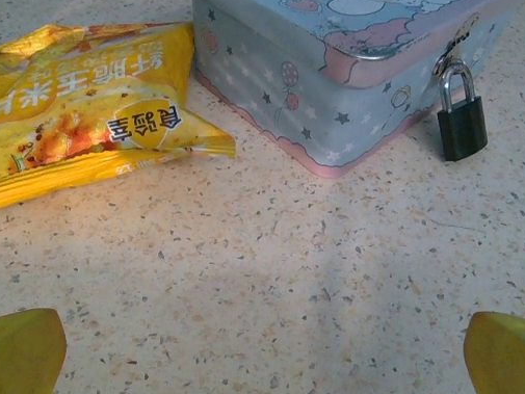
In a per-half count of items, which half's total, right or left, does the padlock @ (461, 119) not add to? Left
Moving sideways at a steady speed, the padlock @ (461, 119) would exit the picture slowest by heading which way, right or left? Left
